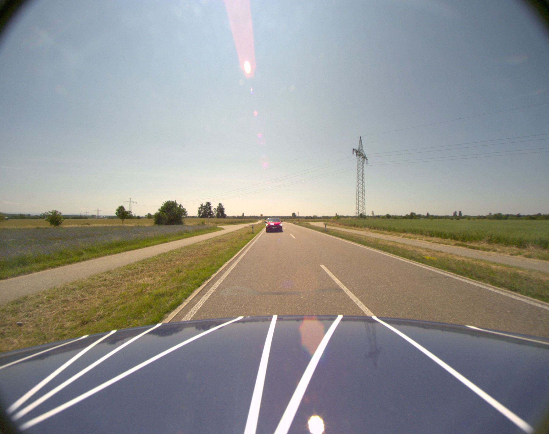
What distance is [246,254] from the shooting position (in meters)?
9.14

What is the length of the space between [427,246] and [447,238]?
3563 millimetres

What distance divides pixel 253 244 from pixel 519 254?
12457mm

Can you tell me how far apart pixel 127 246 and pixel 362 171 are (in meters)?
65.3

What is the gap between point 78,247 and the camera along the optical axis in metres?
9.74

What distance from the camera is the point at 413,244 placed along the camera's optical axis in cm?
1196

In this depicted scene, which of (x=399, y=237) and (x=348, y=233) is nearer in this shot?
(x=399, y=237)

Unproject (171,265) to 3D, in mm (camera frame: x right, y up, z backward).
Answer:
(-3836, -1718, -7125)

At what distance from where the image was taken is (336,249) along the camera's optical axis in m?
9.63

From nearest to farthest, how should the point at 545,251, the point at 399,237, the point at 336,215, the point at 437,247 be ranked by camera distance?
the point at 545,251
the point at 437,247
the point at 399,237
the point at 336,215

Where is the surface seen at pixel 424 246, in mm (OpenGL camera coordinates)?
(8845, -1606, -11467)

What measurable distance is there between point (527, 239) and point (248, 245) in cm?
1445

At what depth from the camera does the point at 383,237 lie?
15907mm

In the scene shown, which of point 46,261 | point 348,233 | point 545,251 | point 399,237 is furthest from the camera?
point 348,233

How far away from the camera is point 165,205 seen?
4927 centimetres

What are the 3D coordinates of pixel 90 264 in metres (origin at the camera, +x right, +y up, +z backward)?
(-7.95, -1.93, -8.31)

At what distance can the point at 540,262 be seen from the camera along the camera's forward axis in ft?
24.0

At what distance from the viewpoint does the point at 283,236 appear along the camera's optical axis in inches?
658

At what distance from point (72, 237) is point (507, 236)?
1179 inches

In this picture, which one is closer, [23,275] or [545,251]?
[23,275]

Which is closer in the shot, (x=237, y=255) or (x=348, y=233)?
(x=237, y=255)

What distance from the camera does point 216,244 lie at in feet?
41.3

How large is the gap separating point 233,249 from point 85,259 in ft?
21.2
